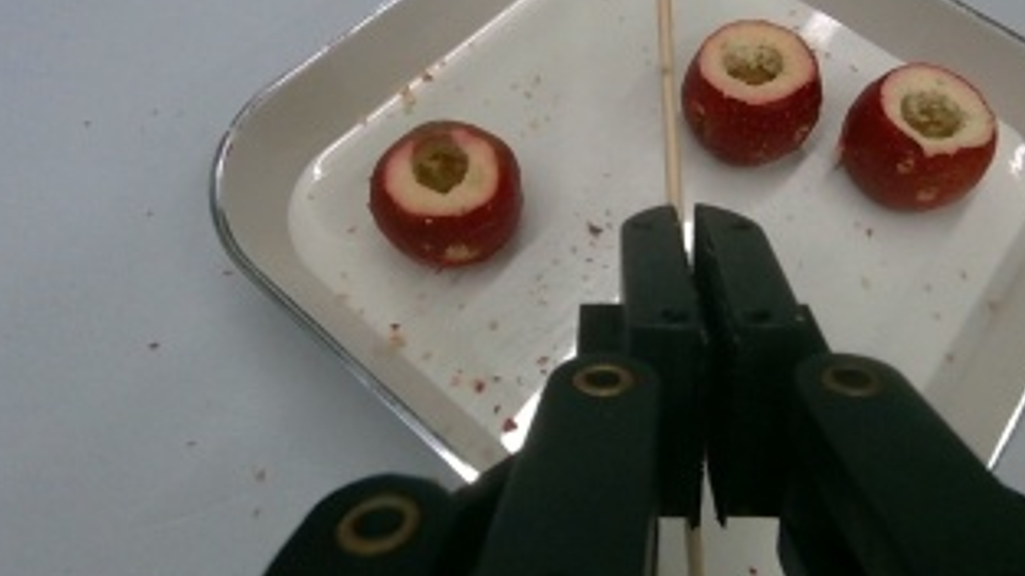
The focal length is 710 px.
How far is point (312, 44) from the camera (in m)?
0.174
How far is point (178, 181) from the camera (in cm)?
15.4
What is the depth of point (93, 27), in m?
0.173
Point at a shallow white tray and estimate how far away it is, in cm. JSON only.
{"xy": [509, 47], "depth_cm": 17.4}
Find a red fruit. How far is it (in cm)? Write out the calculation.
Location: (447, 178)
Edge pixels: (371, 194), (522, 194)
Apparent size = 522 - 371 = 151 px
Real size: about 2.8 cm
Depth = focal length * real size / apparent size = 710 * 2.8 / 151 = 13.2 cm
